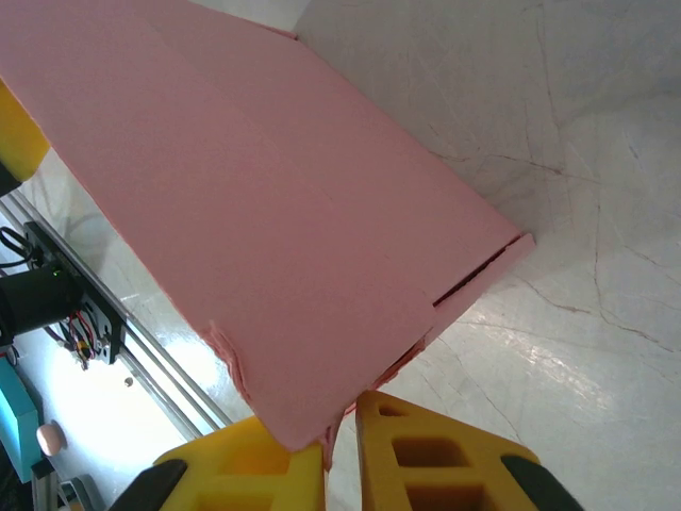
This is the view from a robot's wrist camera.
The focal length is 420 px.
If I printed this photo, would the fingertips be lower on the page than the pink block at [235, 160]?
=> Yes.
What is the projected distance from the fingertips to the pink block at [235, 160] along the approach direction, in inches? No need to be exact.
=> 1 inch more.
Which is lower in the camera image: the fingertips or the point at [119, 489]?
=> The point at [119, 489] is lower in the camera image.
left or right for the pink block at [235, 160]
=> Should be left.
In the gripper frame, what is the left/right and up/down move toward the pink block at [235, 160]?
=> Shift 2.5 cm left and 5.0 cm up.
